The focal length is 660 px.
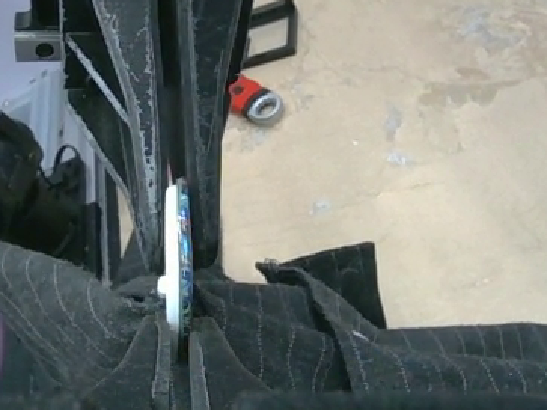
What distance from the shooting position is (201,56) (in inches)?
6.51

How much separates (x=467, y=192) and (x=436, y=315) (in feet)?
0.319

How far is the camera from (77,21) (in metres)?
0.190

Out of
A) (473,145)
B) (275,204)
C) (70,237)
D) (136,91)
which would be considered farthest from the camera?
(70,237)

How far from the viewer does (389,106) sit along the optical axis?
55.7 cm

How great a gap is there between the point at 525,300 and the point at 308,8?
0.387m

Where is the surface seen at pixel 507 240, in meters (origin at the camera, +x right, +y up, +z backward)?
(0.150, -0.022, -0.450)

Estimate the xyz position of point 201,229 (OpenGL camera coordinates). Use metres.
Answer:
(-0.019, -0.006, -0.167)

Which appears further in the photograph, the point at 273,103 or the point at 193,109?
the point at 273,103

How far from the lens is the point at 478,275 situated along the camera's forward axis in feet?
1.454

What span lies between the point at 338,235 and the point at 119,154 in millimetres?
332

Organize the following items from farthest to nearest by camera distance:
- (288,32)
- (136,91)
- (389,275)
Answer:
(288,32) > (389,275) > (136,91)

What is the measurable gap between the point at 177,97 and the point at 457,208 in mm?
345

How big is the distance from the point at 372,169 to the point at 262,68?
0.190 m

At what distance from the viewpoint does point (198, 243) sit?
168mm

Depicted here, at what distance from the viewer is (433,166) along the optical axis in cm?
50.6

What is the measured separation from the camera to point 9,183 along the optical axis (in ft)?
1.686

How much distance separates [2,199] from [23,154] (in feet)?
0.145

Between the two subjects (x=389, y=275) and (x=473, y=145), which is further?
(x=473, y=145)

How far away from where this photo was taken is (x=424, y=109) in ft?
1.779

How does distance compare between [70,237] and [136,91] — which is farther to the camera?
[70,237]

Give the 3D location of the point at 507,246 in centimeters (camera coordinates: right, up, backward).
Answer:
(14.9, -2.6, -44.7)

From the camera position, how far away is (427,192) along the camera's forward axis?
0.494m
